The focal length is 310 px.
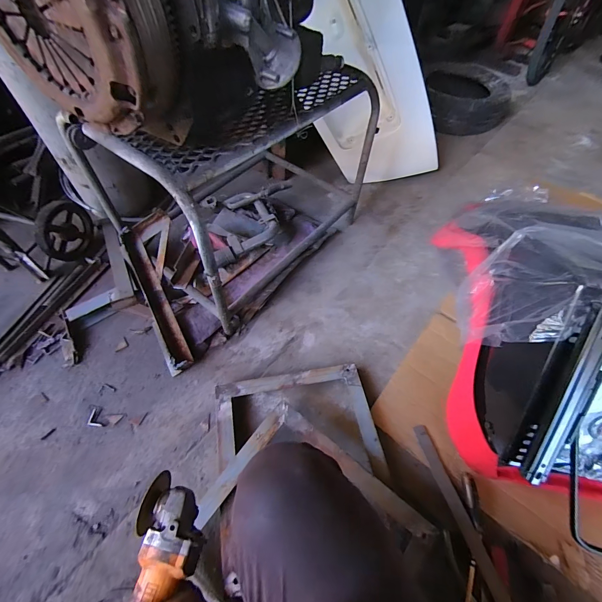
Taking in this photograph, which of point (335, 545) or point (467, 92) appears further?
point (467, 92)

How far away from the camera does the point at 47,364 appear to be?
0.861 meters

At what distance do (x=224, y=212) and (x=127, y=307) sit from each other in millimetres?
456

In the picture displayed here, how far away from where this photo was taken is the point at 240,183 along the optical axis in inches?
51.67

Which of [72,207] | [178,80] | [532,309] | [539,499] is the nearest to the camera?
[178,80]

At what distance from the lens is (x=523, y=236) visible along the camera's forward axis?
2.232 feet

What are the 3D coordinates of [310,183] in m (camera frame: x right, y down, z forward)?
(0.041, -0.494, 1.304)

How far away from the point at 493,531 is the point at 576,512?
6.21 inches

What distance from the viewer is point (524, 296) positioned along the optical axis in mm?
611

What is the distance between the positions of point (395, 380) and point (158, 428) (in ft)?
2.049

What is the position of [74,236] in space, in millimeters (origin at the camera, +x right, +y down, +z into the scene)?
(-742, -211, 1018)

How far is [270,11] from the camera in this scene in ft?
1.516

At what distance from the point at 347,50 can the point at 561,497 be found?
138.0cm

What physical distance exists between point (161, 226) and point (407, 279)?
2.663ft

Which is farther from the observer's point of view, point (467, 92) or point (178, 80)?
point (467, 92)

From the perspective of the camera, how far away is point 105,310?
91.7 centimetres

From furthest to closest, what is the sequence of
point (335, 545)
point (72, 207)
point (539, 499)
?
point (72, 207), point (539, 499), point (335, 545)

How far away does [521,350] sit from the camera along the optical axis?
0.678m

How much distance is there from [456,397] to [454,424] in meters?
0.061

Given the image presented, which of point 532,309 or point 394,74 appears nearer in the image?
point 532,309

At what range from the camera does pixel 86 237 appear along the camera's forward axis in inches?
41.39

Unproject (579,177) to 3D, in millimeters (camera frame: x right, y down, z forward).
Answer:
(1362, -602, 1517)

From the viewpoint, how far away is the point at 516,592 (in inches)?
23.38
